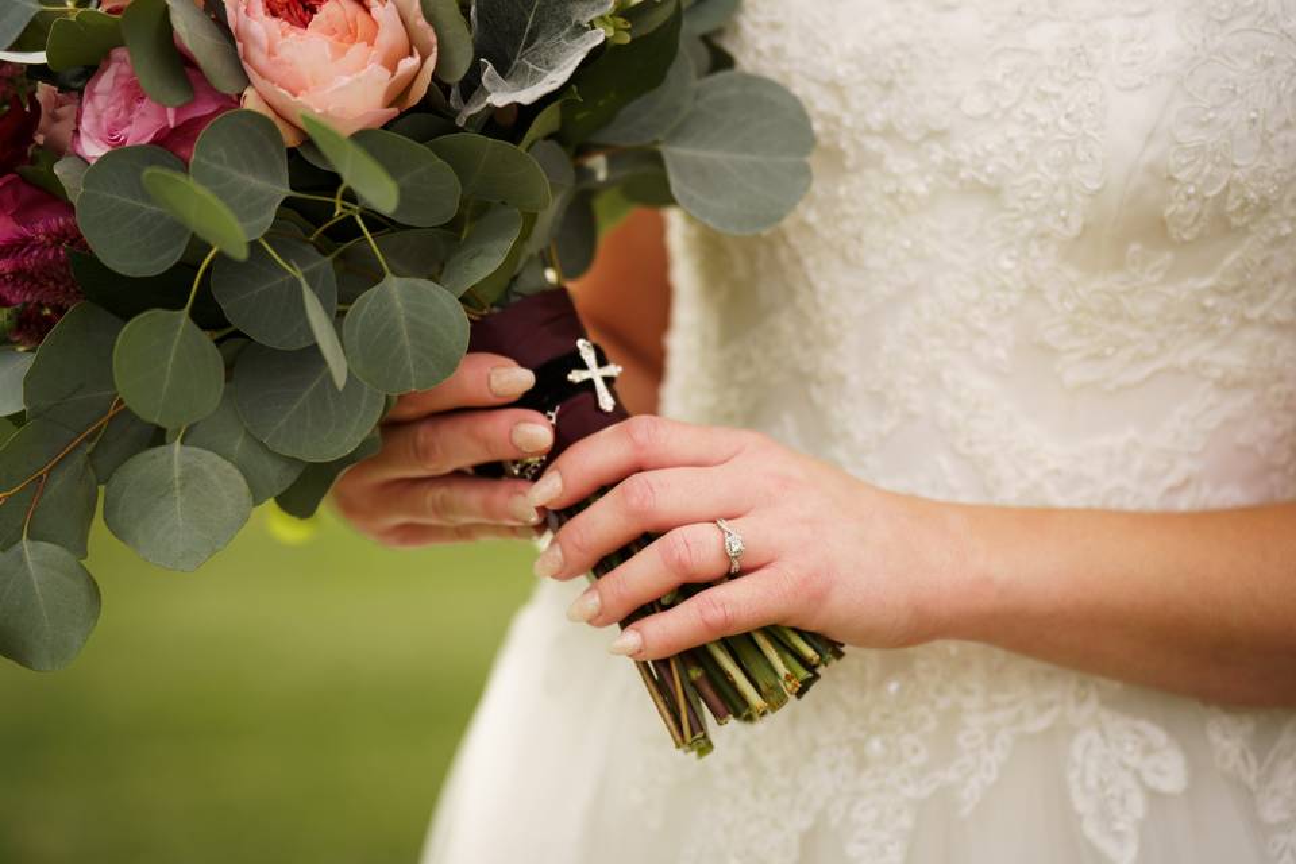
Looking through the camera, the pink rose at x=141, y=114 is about 587 mm away.
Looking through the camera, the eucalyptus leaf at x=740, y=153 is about 702 mm away.
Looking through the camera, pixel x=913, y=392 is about 754 mm away.
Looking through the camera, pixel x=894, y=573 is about 657 mm away.
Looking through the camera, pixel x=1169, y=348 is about 722 mm away.
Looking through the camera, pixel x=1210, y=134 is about 676 mm away.
